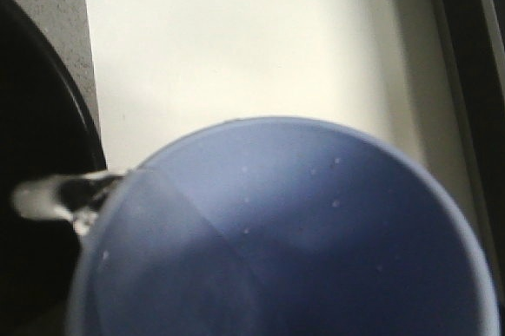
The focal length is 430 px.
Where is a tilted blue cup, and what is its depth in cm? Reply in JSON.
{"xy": [287, 261], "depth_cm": 11.7}
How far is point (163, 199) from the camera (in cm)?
10.1
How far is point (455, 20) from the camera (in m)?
0.250
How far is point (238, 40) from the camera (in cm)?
34.2
